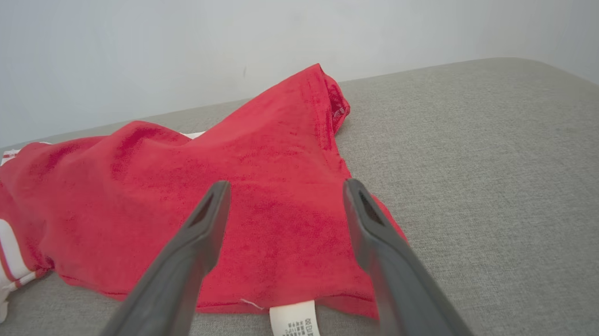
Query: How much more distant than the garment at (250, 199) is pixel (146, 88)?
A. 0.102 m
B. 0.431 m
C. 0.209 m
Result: B
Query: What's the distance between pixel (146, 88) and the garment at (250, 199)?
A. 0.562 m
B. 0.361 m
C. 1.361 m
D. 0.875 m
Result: A
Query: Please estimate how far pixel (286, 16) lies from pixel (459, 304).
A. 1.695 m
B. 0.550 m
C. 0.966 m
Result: B
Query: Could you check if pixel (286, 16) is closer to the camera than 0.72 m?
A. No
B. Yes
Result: B
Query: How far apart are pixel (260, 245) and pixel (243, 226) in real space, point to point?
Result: 0.017 m
